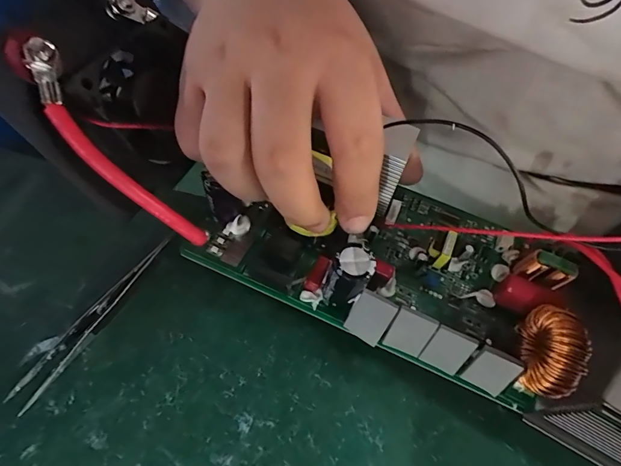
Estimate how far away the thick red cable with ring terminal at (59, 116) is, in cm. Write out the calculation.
Edge pixels: (29, 39), (200, 246)
Physical size ~ 12.1 cm
Size in the image = sqrt((200 - 29)**2 + (246 - 39)**2) = 268 px
Focal length ~ 390 px
Depth = focal length * physical size / size in the image = 390 * 12.1 / 268 = 17.6 cm
